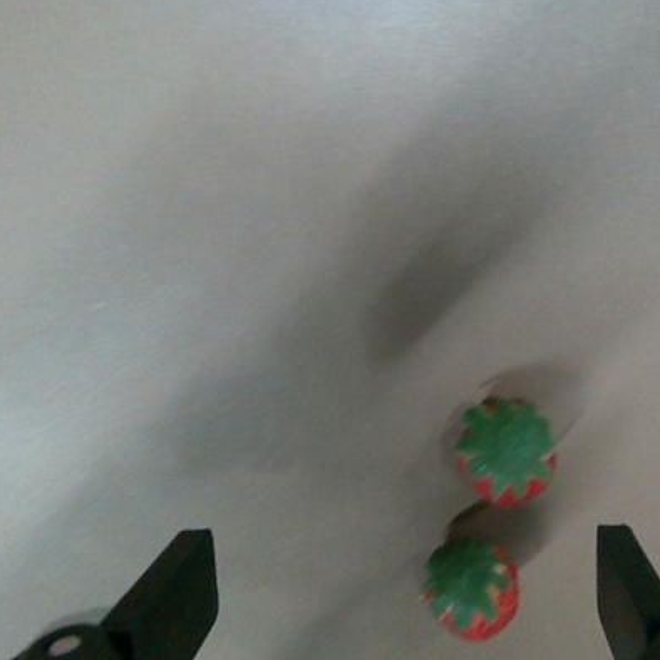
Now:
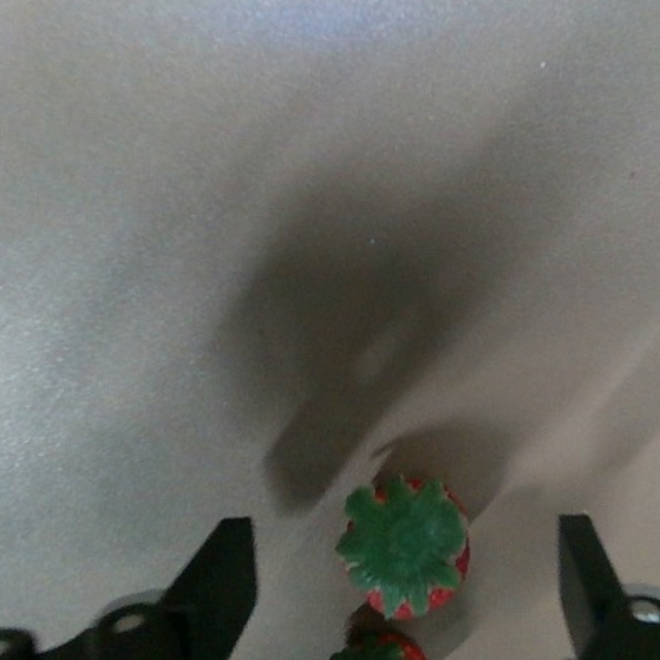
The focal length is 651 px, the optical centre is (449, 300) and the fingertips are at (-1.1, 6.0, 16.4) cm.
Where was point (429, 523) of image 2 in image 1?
[528, 429]
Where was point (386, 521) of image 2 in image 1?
[496, 426]
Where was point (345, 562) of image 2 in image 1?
[465, 455]
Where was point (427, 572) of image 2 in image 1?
[527, 465]
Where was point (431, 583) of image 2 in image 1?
[529, 474]
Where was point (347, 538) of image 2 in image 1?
[465, 438]
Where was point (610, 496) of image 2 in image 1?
out of view
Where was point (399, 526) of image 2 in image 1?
[506, 430]
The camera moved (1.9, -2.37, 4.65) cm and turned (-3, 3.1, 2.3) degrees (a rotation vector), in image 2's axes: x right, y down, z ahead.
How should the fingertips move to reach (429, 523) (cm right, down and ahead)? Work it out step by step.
Same point in image 1: (528, 429)
Lens distortion: small
Without the rotation = (528, 429) rotated by (3, -3.1, -2.3) degrees = (496, 391)
Parallax in y = 391 - 523 = -132 px
Pixels from centre = 391 - 300 = 91 px
Depth = (focal length · move down - pixels from centre · move ahead) / parallax = (651 · (-2.37) - 91 · 4.65) / (-132) = (-1542.87 - 423.15) / (-132) = -1966.02 / (-132) = 14.9 cm
Right of the camera = (x - centre x) · depth / focal length = (429 - 449) · 14.9 / 651 = -0.5 cm
Down from the camera = (y - centre y) · depth / focal length = (523 - 300) · 14.9 / 651 = 5.1 cm
Offset = (right, down, depth) - fingertips = (-0.5, 5.1, 14.9) - (-1.1, 6.0, 16.4) = (0.6, -0.9, -1.5) cm
Would the fingertips close on that exact spot? maybe
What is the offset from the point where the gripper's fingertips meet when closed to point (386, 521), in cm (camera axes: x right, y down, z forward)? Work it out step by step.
Same point in image 1: (496, 426)
Lens distortion: small
Without the rotation = (496, 426) rotated by (3, -3.1, -2.3) degrees = (465, 389)
Parallax in y = 389 - 521 = -132 px
Pixels from centre = 389 - 300 = 89 px
Depth = (focal length · move down - pixels from centre · move ahead) / parallax = (651 · (-2.37) - 89 · 4.65) / (-132) = (-1542.87 - 413.85) / (-132) = -1956.72 / (-132) = 14.8 cm
Right of the camera = (x - centre x) · depth / focal length = (386 - 449) · 14.8 / 651 = -1.4 cm
Down from the camera = (y - centre y) · depth / focal length = (521 - 300) · 14.8 / 651 = 5.0 cm
Offset = (right, down, depth) - fingertips = (-1.4, 5.0, 14.8) - (-1.1, 6.0, 16.4) = (-0.3, -1.0, -1.6) cm
Would the fingertips close on that exact spot? maybe
